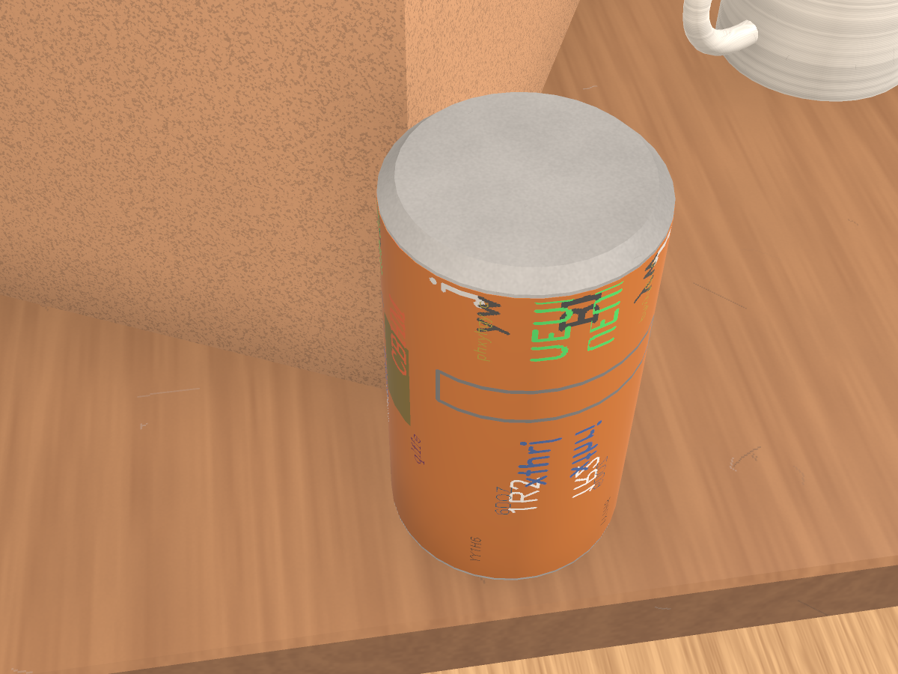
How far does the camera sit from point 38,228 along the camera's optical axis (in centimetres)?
37.0

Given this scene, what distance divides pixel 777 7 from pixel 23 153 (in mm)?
282

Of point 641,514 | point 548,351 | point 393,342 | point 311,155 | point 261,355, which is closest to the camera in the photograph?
point 548,351

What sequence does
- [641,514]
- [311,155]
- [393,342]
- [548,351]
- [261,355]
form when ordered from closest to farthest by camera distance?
[548,351] < [393,342] < [311,155] < [641,514] < [261,355]

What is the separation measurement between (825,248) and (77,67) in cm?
25.7

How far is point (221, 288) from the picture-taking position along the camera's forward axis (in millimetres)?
365

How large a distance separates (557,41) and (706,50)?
6.3cm

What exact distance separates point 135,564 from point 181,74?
0.136 metres

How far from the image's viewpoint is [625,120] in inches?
18.41

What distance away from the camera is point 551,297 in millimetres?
243

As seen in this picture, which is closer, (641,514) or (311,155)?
(311,155)

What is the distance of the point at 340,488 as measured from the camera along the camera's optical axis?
0.352 m

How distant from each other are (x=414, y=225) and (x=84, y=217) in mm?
150

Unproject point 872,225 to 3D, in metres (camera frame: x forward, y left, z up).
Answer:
(0.429, -0.152, 0.040)

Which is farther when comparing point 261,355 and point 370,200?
point 261,355

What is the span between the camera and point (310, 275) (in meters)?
0.348

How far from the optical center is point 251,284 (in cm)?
35.9

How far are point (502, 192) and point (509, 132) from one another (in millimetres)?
20

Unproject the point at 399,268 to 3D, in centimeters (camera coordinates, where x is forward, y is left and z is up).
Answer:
(25.8, 1.1, 1.5)

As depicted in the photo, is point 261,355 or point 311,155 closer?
point 311,155

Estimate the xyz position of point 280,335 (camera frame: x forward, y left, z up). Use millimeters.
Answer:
(373, 53, 1)

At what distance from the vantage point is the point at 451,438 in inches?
11.26

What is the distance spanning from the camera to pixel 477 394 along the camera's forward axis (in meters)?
0.269
